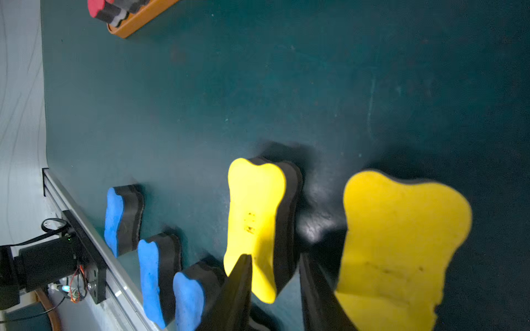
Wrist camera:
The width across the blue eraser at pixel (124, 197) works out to 3.8 cm.
